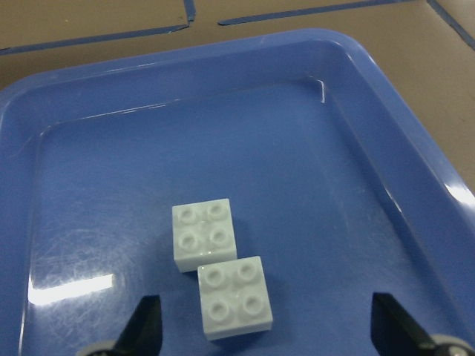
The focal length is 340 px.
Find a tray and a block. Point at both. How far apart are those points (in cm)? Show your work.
Tray: pixel (286, 124), depth ≈ 25.1 cm
Block: pixel (233, 289), depth ≈ 16.5 cm
Difference across the image ≈ 9.9 cm
Depth difference = 25.1 − 16.5 = 8.6 cm
Distance = √(difference across the image² + depth difference²) = √(9.9² + 8.6²) = 13.1 cm
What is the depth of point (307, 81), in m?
0.28
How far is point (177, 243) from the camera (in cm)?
18.0
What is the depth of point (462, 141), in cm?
23.9
